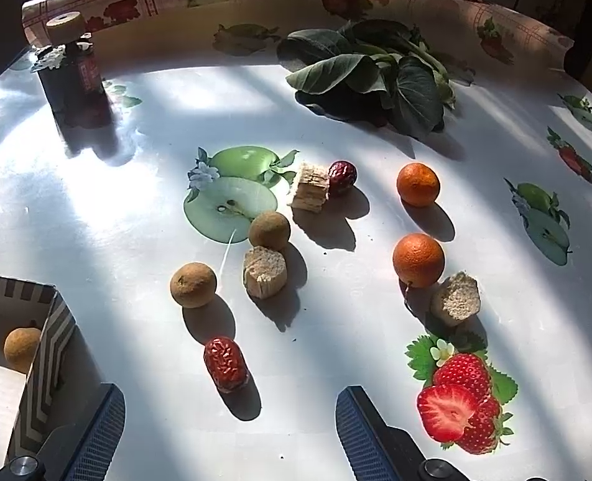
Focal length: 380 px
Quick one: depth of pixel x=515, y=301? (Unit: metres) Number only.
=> 0.238
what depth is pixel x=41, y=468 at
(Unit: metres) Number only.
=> 0.058
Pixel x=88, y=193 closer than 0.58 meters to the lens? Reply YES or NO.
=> YES
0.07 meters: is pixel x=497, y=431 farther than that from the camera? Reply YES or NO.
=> YES
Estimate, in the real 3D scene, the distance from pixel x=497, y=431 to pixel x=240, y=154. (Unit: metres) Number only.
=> 0.255
